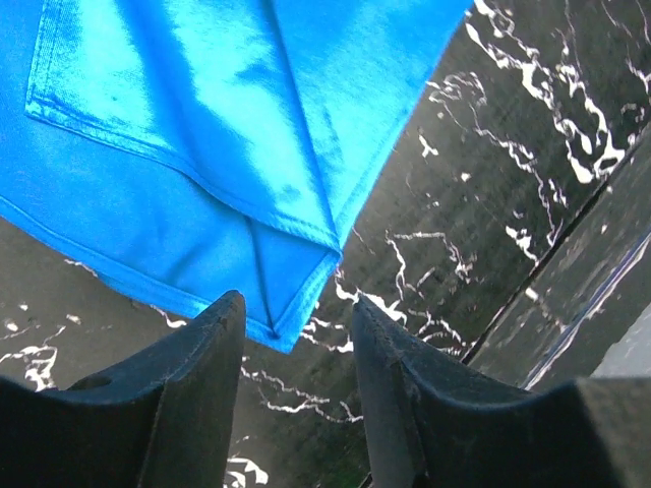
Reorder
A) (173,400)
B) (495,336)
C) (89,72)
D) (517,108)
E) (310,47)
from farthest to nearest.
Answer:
(495,336) → (517,108) → (310,47) → (89,72) → (173,400)

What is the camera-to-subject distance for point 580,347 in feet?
1.202

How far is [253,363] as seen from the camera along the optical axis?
263mm

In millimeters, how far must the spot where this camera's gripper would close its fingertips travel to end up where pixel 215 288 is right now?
97

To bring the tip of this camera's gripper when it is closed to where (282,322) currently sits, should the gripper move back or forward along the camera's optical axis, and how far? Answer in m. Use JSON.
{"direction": "forward", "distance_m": 0.093}

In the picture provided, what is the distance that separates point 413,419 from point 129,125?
18.7 cm

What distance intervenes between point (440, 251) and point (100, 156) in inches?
8.15

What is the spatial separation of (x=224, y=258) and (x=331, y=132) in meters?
0.087

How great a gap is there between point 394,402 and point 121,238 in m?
0.173

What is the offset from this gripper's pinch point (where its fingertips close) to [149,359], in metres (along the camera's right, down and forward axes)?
(-0.025, 0.004, -0.063)

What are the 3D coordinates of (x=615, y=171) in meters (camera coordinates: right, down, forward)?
(0.211, -0.053, 0.328)

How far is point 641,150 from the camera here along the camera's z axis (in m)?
0.332

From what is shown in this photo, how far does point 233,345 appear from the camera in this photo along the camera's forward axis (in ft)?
0.393

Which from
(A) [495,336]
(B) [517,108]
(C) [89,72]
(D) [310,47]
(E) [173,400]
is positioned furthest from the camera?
(A) [495,336]

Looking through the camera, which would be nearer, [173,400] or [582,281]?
[173,400]

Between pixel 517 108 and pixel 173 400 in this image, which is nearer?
pixel 173 400

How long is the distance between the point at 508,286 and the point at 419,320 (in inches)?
2.90

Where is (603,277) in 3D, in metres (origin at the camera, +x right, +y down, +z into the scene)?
(0.219, 0.026, 0.354)

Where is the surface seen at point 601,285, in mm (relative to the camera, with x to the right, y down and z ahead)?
(218, 33, 355)

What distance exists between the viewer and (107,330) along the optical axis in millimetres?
226

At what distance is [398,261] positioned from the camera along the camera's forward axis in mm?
281

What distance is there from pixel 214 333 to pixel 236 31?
0.477 feet

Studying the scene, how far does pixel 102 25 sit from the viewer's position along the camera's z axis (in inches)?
7.31

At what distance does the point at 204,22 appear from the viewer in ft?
0.612

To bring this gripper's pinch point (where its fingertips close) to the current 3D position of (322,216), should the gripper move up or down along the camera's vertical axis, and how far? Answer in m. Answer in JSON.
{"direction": "up", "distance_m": 0.033}

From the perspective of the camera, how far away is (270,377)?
270 mm

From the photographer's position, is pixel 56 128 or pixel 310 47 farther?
pixel 310 47
